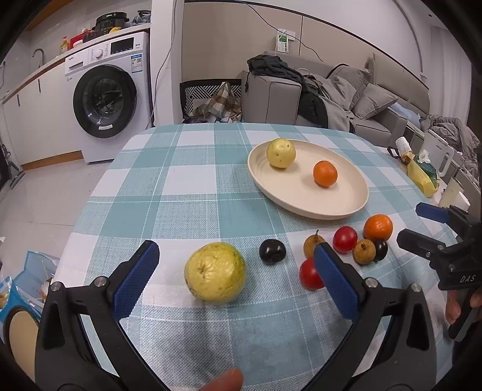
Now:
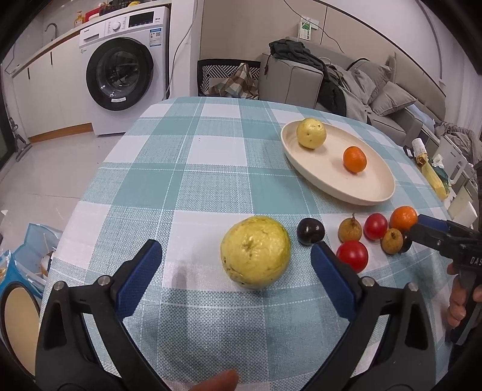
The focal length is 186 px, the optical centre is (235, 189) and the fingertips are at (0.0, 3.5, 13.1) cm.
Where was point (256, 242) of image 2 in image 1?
[208, 266]
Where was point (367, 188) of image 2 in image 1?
[339, 201]
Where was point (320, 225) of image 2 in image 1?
[282, 245]
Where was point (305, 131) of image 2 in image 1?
[274, 152]
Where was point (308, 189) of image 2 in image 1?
[274, 210]
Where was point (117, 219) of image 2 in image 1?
[104, 248]
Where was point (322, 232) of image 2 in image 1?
[283, 251]
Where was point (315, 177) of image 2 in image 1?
[278, 198]
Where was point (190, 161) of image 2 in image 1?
[165, 192]
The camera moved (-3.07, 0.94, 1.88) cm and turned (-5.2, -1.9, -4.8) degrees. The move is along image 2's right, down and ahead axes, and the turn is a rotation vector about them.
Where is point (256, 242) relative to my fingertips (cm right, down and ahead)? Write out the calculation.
In image 1: (208, 266)
Lens distortion: too large to triangulate
Depth ≈ 10.5 cm
Right of the camera = (x - centre x) × depth / focal length = (256 - 235) × 10.5 / 186 = 1.2 cm
Down from the camera = (y - centre y) × depth / focal length = (242 - 189) × 10.5 / 186 = 3.0 cm
Offset = (right, down, depth) - fingertips = (1.2, 3.0, 10.5) - (0.0, 3.5, 13.1) = (1.2, -0.5, -2.6) cm
Between the fingers? maybe
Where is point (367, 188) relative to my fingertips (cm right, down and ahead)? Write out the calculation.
In image 1: (339, 201)
Lens distortion: too large to triangulate
Depth ≈ 22.1 cm
Right of the camera ≈ 19.3 cm
Down from the camera ≈ -0.1 cm
Offset = (right, down, depth) - fingertips = (19.3, -0.1, 22.1) - (0.0, 3.5, 13.1) = (19.3, -3.6, 9.0) cm
Between the fingers? no
